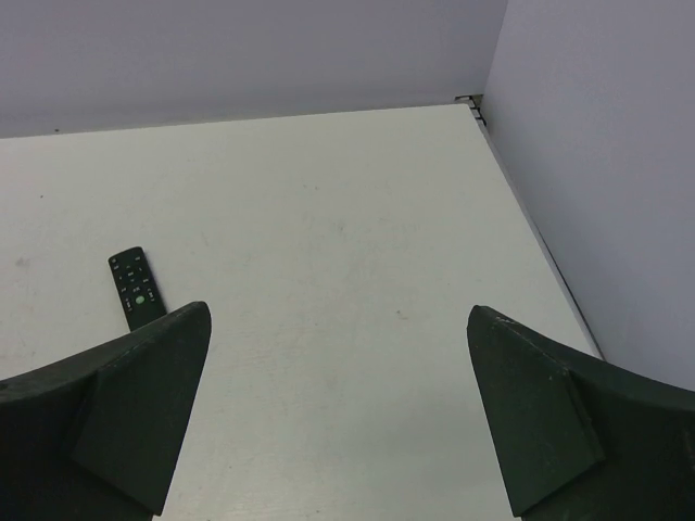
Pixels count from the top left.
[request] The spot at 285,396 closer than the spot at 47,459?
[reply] no
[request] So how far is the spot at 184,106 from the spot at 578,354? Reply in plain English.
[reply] Somewhere around 28.5 inches.
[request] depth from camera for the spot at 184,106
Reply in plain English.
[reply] I'd say 27.2 inches.
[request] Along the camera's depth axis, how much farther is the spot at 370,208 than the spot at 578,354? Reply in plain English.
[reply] My estimate is 17.7 inches.
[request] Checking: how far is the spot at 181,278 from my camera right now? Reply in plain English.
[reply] That's 19.0 inches.
